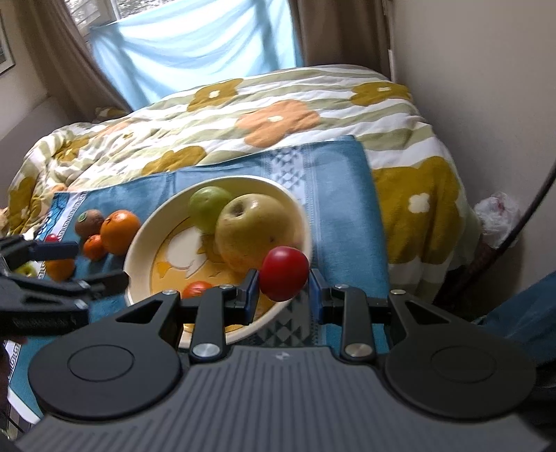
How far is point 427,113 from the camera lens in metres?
0.936

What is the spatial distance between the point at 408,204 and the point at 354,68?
3.079 ft

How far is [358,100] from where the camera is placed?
844 millimetres

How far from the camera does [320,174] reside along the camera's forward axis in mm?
325

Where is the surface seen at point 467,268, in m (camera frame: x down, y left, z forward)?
(0.152, -0.527, 0.582)

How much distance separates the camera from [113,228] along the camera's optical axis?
27.8 cm

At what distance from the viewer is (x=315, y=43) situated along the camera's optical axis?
1172 mm

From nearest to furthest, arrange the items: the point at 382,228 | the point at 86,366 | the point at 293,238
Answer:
the point at 86,366 → the point at 293,238 → the point at 382,228

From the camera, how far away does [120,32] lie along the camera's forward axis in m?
1.119

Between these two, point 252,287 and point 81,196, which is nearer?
point 252,287

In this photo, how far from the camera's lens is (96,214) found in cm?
33.6

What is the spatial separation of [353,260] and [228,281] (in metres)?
0.122

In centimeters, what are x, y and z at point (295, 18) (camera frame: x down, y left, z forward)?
(-107.1, -8.0, 111.6)

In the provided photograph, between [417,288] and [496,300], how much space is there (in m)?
0.386

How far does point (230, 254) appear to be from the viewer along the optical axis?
22.2 centimetres

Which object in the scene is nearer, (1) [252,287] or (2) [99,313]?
(1) [252,287]

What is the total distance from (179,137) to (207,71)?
0.782 meters

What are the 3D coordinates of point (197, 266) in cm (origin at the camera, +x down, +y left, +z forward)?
(5.6, 9.0, 26.5)

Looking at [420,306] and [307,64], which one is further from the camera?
[307,64]

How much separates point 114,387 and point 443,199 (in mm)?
595

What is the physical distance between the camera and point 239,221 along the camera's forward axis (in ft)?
0.709

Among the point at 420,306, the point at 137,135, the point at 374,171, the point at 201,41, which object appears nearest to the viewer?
the point at 420,306

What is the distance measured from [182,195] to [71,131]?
155.7cm
